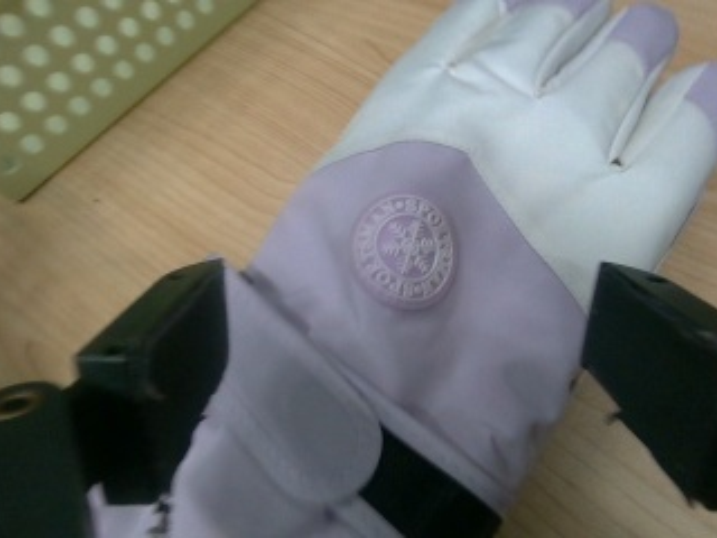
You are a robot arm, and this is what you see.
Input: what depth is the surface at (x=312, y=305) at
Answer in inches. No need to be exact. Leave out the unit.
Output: 5
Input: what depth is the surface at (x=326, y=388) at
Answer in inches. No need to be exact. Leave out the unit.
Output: 4
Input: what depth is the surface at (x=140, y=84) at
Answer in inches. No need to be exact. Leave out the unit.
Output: 11
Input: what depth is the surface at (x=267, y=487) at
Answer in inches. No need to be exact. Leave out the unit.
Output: 4
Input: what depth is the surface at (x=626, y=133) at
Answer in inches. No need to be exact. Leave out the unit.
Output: 5
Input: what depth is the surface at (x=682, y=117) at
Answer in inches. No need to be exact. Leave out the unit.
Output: 5
